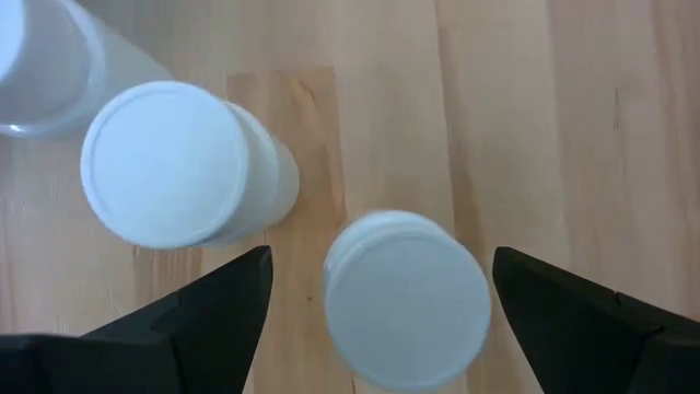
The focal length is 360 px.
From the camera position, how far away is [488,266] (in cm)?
14.9

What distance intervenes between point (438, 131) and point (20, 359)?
0.140 m

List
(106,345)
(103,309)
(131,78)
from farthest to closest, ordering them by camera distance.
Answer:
(103,309) → (131,78) → (106,345)

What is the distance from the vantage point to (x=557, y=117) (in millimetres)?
151

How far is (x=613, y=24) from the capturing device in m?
0.153

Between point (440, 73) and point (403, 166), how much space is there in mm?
43

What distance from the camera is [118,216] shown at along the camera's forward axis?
0.075 meters

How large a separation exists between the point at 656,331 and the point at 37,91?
5.32 inches

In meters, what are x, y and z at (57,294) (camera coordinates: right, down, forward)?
(-0.120, 0.037, 0.143)

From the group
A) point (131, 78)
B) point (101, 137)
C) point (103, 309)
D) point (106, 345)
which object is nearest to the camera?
point (106, 345)

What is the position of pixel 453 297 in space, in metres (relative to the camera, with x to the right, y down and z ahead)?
(0.022, 0.021, 0.078)

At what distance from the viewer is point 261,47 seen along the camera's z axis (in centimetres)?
14.7

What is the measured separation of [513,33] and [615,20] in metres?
0.046

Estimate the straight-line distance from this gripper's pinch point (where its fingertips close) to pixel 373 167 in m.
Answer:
0.051

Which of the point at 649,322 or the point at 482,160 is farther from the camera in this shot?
the point at 482,160

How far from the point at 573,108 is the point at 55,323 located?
23.4cm

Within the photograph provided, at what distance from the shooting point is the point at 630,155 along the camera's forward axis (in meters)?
0.152

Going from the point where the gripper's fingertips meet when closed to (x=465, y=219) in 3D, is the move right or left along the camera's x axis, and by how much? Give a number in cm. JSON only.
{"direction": "right", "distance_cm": 3.7}

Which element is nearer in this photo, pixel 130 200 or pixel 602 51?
pixel 130 200

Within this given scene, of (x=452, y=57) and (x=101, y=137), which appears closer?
(x=101, y=137)

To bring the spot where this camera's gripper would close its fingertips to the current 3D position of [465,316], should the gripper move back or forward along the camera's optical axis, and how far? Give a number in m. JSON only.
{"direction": "back", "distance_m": 0.032}

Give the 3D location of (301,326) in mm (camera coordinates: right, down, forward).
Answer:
(-22, 51, 146)

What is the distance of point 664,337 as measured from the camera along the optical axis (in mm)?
57

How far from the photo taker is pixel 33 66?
7.8 cm

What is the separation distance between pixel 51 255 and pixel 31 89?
93 mm

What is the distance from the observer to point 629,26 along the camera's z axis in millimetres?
153

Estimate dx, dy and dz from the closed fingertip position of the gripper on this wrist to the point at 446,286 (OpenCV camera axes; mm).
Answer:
(11, -1, -31)
